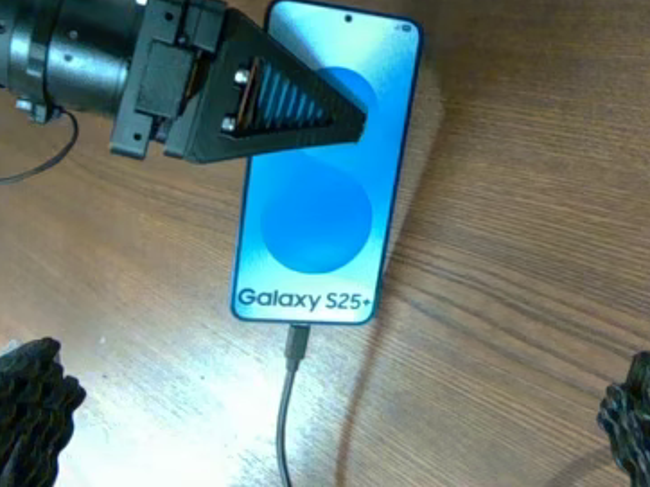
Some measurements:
do i go right to grab the phone? (yes/no)

No.

Along the direction of approach, how far does the phone lie ahead of the tips?

7 inches.

